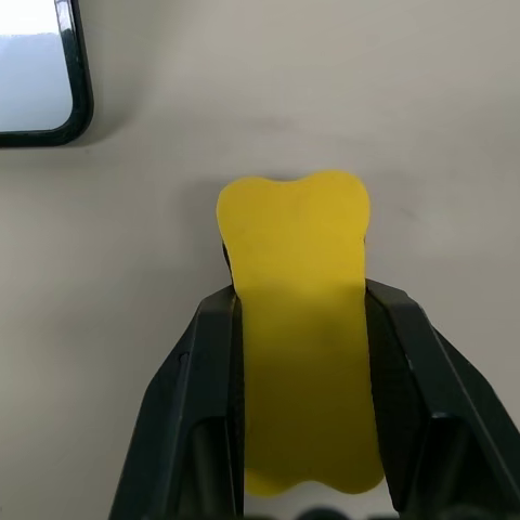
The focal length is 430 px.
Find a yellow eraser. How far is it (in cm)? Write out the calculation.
Pixel: (295, 233)
Edge pixels: (291, 180), (307, 480)
Span in pixels = √((307 - 291)² + (480 - 180)²) = 300 px
True span ≈ 6.1 cm
Depth = focal length · true span / span in pixels = 430 · 6.1 / 300 = 8.7 cm
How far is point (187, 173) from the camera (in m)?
0.120
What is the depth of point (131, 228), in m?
0.119
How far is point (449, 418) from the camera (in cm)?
6.1
